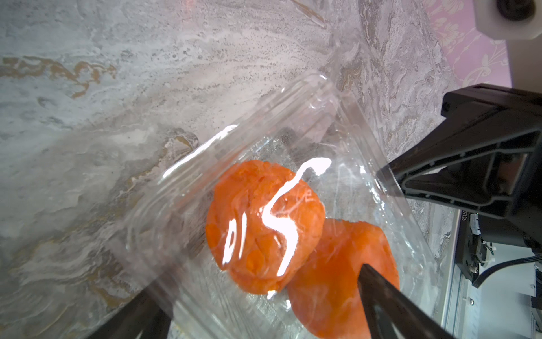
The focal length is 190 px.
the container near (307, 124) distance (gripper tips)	136 mm
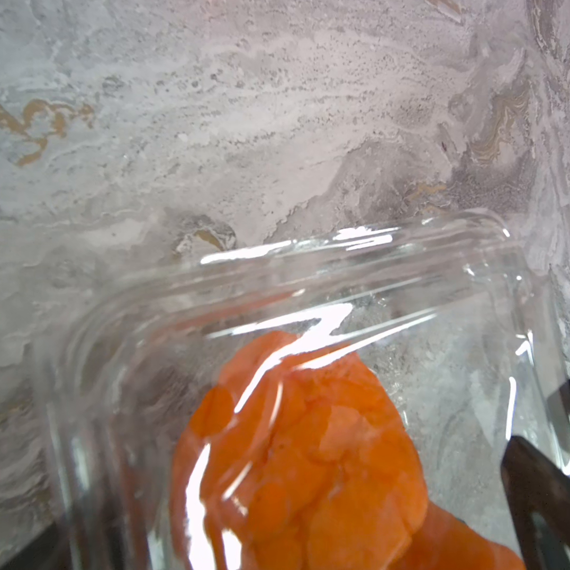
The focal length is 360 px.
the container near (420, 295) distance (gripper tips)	99 mm
